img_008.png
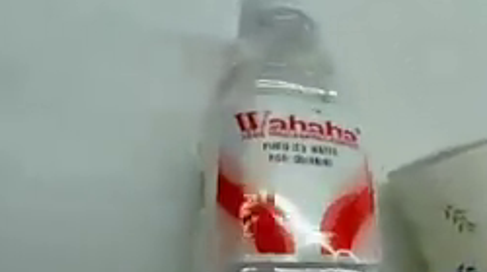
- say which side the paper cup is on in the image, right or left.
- right
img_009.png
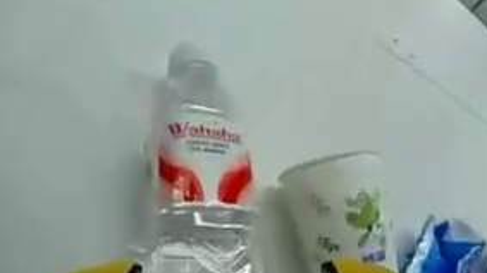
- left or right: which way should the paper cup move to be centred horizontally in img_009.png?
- left
